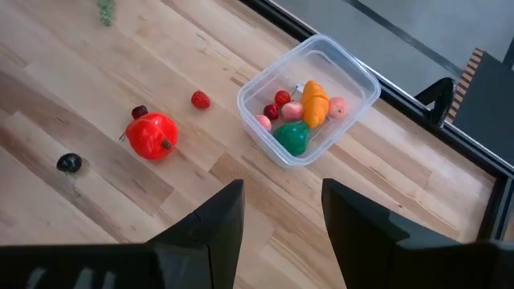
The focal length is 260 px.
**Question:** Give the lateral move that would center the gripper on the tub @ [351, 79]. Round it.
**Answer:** Compared with the fingertips, the tub @ [351, 79] sits off to the side by 5in right.

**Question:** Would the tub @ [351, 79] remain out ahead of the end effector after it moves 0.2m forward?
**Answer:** yes

